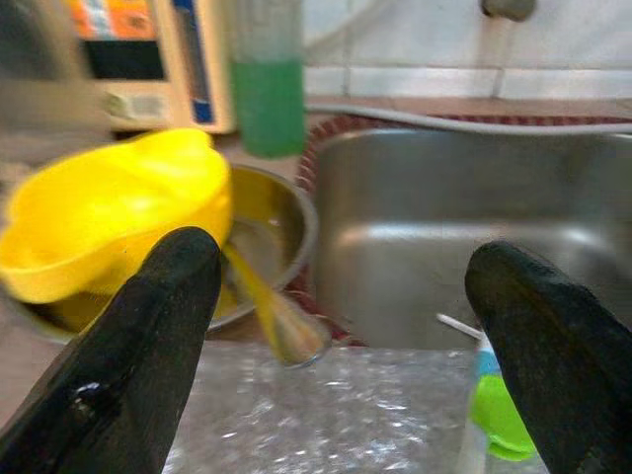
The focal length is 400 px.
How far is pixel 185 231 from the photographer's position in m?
0.096

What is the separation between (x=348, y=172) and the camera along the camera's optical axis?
0.442 metres

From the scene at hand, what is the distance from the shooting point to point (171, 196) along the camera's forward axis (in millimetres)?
243

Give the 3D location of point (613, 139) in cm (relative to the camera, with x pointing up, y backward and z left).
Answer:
(10.4, -43.5, -33.0)

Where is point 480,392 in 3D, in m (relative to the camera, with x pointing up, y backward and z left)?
(-0.058, -0.144, -0.060)

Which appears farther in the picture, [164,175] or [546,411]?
[164,175]

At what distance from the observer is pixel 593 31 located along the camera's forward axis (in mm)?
462

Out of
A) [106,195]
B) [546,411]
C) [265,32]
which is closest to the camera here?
[546,411]

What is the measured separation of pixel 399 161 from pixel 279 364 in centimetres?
34.5

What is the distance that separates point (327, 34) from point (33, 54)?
0.305m

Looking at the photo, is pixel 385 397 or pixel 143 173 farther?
pixel 143 173

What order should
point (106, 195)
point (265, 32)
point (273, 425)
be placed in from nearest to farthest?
point (273, 425) < point (106, 195) < point (265, 32)

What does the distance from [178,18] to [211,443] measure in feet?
0.974

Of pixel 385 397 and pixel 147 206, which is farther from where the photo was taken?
pixel 147 206

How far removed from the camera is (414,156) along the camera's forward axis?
17.93 inches

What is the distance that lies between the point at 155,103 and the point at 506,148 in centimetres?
37.0

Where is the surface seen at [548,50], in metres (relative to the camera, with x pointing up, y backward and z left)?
(0.221, -0.474, -0.281)

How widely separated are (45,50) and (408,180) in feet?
1.187

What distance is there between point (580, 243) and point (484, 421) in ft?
1.482

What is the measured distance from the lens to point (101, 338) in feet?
0.202

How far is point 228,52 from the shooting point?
319mm

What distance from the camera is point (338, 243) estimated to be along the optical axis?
0.454 meters

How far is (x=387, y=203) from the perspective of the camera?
0.485m
